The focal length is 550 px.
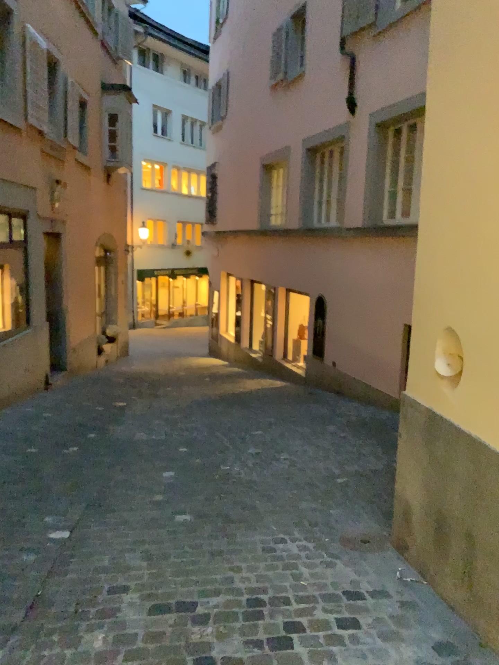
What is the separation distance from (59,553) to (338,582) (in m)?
1.50

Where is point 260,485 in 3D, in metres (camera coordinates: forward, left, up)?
(4.09, -0.08, -1.18)

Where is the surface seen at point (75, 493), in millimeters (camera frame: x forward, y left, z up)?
(3951, 1233, -1200)

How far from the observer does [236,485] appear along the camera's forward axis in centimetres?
410

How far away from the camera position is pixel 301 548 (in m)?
3.05

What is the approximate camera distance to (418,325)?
285cm

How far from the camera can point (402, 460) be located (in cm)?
296

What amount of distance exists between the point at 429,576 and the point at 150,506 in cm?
184

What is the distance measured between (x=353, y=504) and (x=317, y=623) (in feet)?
4.68

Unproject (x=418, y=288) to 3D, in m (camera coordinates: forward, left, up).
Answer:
(2.80, -0.86, 0.19)

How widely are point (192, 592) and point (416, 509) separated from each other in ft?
3.87

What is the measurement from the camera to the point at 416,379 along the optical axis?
9.45 feet

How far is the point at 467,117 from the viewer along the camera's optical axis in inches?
92.8

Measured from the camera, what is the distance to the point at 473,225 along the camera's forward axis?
234 cm

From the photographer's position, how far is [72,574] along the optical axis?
2799 mm

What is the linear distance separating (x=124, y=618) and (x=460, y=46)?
287 centimetres

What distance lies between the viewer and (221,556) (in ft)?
9.73
